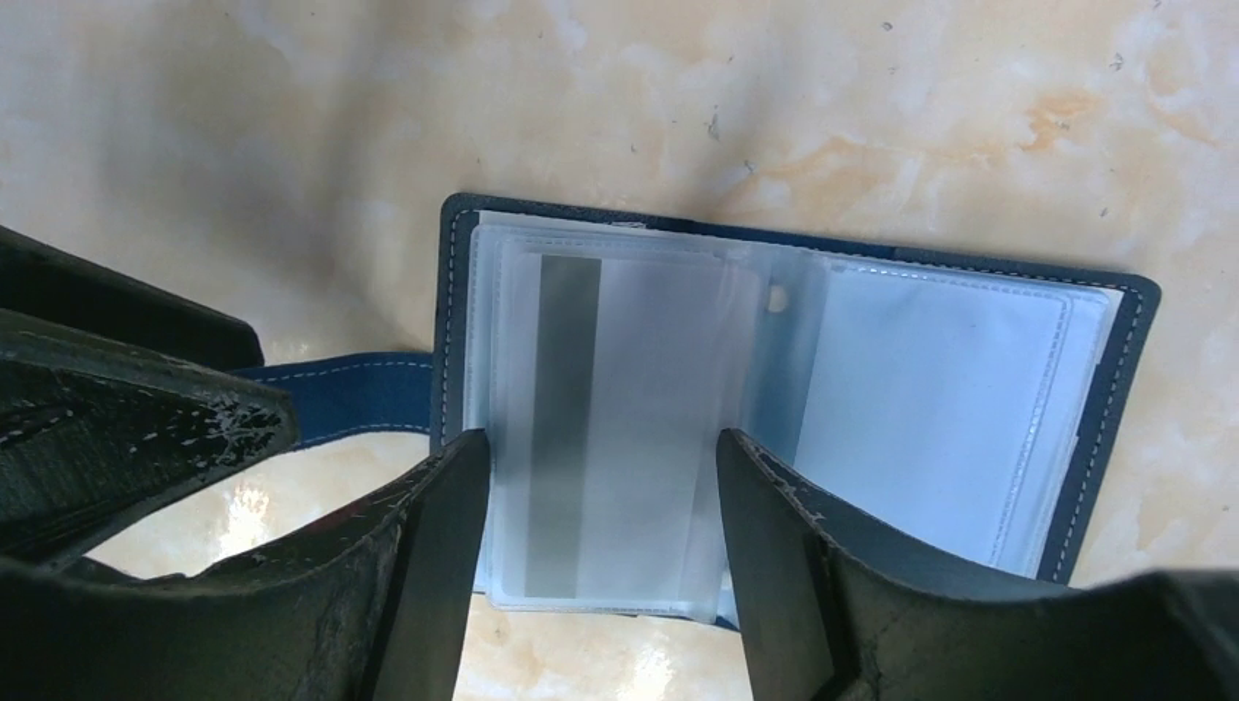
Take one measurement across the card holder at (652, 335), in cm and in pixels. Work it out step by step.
Physical size ≈ 15.9 cm
Edge pixels: (442, 395), (1099, 473)
Size in the image = √((1099 − 442)² + (473 − 395)²) = 662 px
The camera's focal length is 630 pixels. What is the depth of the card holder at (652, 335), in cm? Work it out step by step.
Distance = focal length × physical size / size in the image = 630 × 15.9 / 662 = 15.1 cm
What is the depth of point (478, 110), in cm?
14.1
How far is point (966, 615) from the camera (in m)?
0.05
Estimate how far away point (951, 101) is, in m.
0.13
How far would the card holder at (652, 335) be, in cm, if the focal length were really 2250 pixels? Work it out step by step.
Distance = focal length × physical size / size in the image = 2250 × 15.9 / 662 = 54.0 cm
